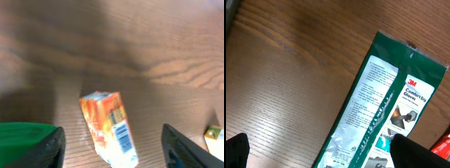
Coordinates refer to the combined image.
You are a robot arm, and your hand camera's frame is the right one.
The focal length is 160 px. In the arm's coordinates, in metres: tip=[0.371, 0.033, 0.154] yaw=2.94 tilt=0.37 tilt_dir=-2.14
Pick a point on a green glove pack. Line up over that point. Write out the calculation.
Green glove pack: at (385, 115)
Going straight down, the gripper lands at: (303, 96)
Gap right in the image ≈ 0.132 m
Gap up in the image ≈ -0.031 m
Image right, in the arm's axes = (cos(yaw), sin(yaw)) = (cos(2.94), sin(2.94)) = (-0.980, 0.200)
Image up, in the arm's axes = (-sin(yaw), cos(yaw)) = (-0.200, -0.980)
Move = gap right * image right + gap up * image up = 0.132 * (-0.980, 0.200) + (-0.031) * (-0.200, -0.980) = (-0.123, 0.057) m
Goal = tip + move = (0.371, 0.033) + (-0.123, 0.057) = (0.248, 0.090) m
Distance to move = sqrt((-0.123)^2 + 0.057^2) = 0.136 m
Lined up to begin with (within 0.02 m)? 0.136 >= 0.02, so no
